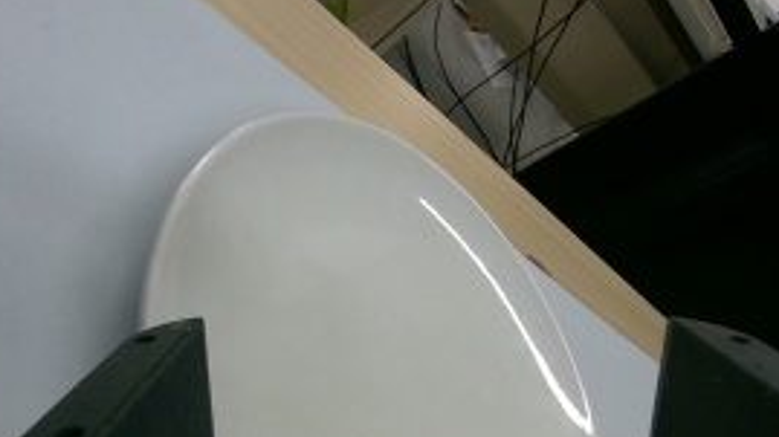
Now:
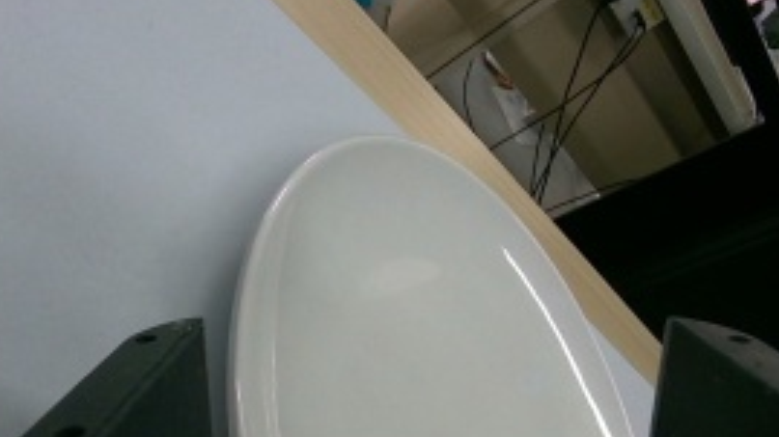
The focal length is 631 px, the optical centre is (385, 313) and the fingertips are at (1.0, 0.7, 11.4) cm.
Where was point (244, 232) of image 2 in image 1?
[154, 221]
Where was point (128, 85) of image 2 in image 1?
[31, 86]
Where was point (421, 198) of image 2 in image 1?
[350, 167]
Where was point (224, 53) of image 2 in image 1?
[132, 44]
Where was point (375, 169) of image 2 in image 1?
[297, 144]
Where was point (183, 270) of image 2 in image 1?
[95, 265]
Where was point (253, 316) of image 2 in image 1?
[159, 309]
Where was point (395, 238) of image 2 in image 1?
[325, 211]
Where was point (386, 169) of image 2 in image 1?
[309, 143]
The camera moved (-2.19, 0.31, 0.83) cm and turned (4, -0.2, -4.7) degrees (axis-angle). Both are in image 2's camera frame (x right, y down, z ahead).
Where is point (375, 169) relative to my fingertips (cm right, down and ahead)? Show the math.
Match in image 1: (297, 144)
Lens distortion: small
With the camera's turn undone = (297, 144) rotated by (-4, 0.2, 4.7) degrees = (313, 184)
Parallax in x = 313 - 375 = -62 px
Pixels from centre = 313 - 385 = -72 px
Depth = (focal length * move right - pixels from centre * move ahead) / parallax = (631 * (-2.19) - (-72) * 0.83) / (-62) = (-1381.89 - (-59.76)) / (-62) = -1322.13 / (-62) = 21.3 cm
Right of the camera = (x - centre x) * depth / focal length = (375 - 385) * 21.3 / 631 = -0.3 cm
Down from the camera = (y - centre y) * depth / focal length = (169 - 313) * 21.3 / 631 = -4.9 cm
From the fingertips = (right, down, depth) - fingertips = (-0.3, -4.9, 21.3) - (1.0, 0.7, 11.4) = (-1.3, -5.6, 9.9) cm
Between the fingers? no
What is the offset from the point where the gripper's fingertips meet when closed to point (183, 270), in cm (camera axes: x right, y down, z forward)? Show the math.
Match in image 1: (95, 265)
Lens distortion: small
With the camera's turn undone = (95, 265) rotated by (-4, 0.2, 4.7) degrees = (102, 286)
Parallax in x = 102 - 183 = -81 px
Pixels from centre = 102 - 385 = -283 px
Depth = (focal length * move right - pixels from centre * move ahead) / parallax = (631 * (-2.19) - (-283) * 0.83) / (-81) = (-1381.89 - (-234.89)) / (-81) = -1147 / (-81) = 14.2 cm
Right of the camera = (x - centre x) * depth / focal length = (183 - 385) * 14.2 / 631 = -4.5 cm
Down from the camera = (y - centre y) * depth / focal length = (270 - 313) * 14.2 / 631 = -1.0 cm
From the fingertips = (right, down, depth) - fingertips = (-4.5, -1.0, 14.2) - (1.0, 0.7, 11.4) = (-5.5, -1.7, 2.8) cm
Between the fingers? no
